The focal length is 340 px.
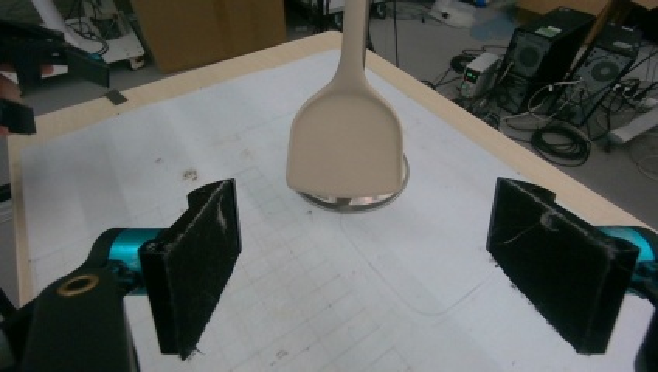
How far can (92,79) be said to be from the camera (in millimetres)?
326

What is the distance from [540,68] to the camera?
1.404 meters

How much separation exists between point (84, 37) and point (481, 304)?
236.2cm

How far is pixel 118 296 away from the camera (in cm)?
5.6

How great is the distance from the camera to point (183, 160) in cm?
42.4

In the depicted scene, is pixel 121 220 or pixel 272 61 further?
pixel 272 61

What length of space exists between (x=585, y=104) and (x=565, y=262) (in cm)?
175.2

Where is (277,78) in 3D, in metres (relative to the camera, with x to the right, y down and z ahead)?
(-0.085, -0.177, 0.556)

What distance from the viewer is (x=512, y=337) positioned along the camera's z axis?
0.927 ft

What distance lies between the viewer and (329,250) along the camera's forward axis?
33.8 centimetres

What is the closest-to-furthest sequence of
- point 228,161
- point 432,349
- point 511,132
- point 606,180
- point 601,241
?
point 601,241 → point 432,349 → point 228,161 → point 606,180 → point 511,132

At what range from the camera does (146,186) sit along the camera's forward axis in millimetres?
393

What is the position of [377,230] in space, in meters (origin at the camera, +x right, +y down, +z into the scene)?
(0.052, 0.047, 0.355)

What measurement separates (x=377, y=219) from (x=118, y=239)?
308 millimetres

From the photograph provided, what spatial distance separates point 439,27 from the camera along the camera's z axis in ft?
7.372

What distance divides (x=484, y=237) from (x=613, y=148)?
151.7cm

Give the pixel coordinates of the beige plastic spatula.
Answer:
(346, 148)

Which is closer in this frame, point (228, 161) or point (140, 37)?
point (228, 161)
